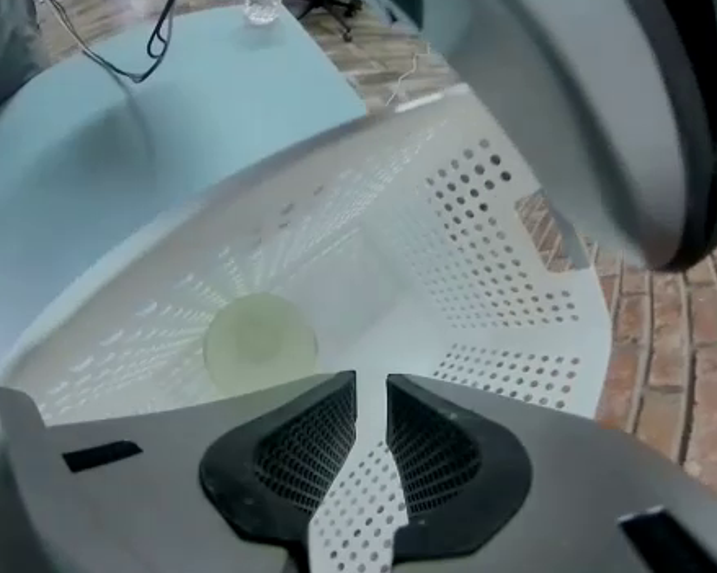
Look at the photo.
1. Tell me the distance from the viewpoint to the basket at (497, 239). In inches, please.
Approx. 8.2 in
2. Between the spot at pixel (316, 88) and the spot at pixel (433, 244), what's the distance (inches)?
Approx. 11.7 in
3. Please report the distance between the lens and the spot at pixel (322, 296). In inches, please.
Approx. 11.3 in
